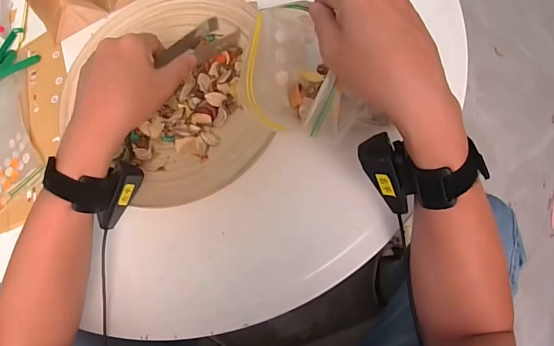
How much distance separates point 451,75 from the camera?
469 mm

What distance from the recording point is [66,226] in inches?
13.46

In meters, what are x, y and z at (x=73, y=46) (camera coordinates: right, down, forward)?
(-0.312, -0.205, 0.576)

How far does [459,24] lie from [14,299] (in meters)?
0.605

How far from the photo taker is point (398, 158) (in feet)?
1.073

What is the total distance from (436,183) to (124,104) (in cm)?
27.7

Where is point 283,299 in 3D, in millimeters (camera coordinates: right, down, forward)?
(12, 134, 432)

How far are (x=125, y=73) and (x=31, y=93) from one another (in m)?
0.319

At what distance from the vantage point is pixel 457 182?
0.293 meters

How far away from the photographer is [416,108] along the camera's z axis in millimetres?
278

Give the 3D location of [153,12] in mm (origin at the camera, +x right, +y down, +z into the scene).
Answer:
(-161, -223, 523)

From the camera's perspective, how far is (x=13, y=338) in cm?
31.3

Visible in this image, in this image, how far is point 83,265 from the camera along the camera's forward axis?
37.4 centimetres

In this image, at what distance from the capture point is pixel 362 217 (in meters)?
0.431

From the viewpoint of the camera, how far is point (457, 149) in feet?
0.931
